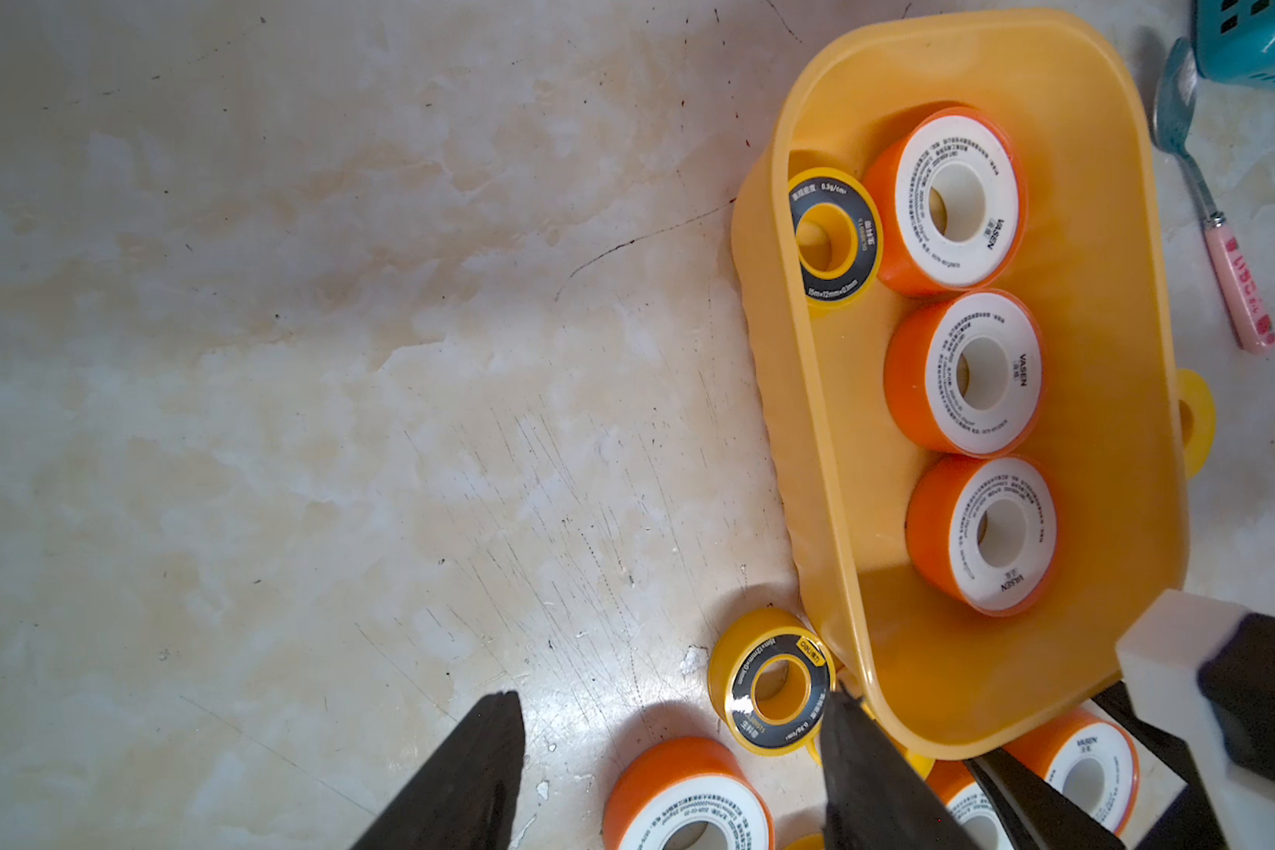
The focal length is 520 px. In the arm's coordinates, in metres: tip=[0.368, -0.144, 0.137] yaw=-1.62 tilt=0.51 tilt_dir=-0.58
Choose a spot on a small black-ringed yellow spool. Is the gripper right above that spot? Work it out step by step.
Small black-ringed yellow spool: at (769, 642)
Spot straight below the gripper: (579, 560)
Error right in the picture ≈ 0.078 m
Error up in the picture ≈ -0.035 m
Picture right, in the arm's axes = (cos(yaw), sin(yaw)) = (cos(-1.62), sin(-1.62)) = (-0.049, -0.999)
Picture up, in the arm's axes = (-sin(yaw), cos(yaw)) = (0.999, -0.049)
Move = error right · picture right + error up · picture up = 0.078 · (-0.049, -0.999) + (-0.035) · (0.999, -0.049) = (-0.039, -0.076) m
Goal = tip + move = (0.368, -0.144) + (-0.039, -0.076) = (0.329, -0.220) m
Length of the move = √((-0.039)² + (-0.076)²) = 0.085 m
Lined up (within 0.02 m)? 0.085 ≥ 0.02, so no
